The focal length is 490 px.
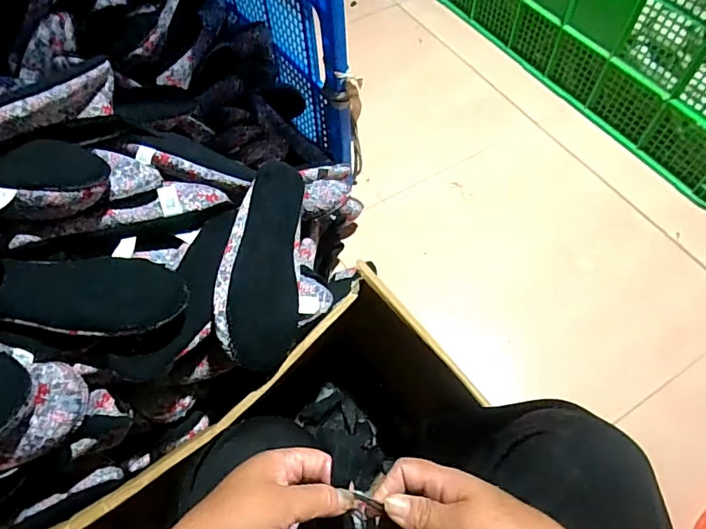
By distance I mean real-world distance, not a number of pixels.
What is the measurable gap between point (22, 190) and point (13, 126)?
84 millimetres

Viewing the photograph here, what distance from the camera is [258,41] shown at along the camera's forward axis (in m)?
0.950

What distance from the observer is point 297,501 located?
1.083ft

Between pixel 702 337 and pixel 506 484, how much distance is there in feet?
2.393

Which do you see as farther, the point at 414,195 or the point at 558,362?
the point at 414,195

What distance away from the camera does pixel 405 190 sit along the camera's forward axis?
3.606ft

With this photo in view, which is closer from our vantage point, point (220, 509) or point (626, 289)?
point (220, 509)

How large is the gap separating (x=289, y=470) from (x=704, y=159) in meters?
1.122

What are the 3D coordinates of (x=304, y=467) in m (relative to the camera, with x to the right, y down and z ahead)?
(-0.037, 0.154, 0.368)

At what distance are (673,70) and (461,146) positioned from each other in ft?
1.515

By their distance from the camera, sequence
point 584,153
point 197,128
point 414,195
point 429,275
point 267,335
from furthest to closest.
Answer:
point 584,153 > point 414,195 > point 429,275 > point 197,128 > point 267,335

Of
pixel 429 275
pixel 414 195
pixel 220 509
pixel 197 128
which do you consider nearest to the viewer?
pixel 220 509

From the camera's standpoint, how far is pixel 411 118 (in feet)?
4.113

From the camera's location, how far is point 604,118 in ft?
3.979

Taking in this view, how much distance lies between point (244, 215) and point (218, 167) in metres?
0.124

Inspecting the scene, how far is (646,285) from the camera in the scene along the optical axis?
957 millimetres

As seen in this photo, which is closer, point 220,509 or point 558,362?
point 220,509

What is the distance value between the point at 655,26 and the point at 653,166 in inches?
11.85

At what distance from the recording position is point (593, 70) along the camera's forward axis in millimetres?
1179

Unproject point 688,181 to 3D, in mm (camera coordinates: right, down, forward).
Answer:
(758, -187, 1100)

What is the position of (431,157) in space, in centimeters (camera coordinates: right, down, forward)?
(19.0, -25.9, 118.1)

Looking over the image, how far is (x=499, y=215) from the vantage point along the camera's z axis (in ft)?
3.404

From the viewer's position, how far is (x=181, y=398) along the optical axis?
2.008 feet
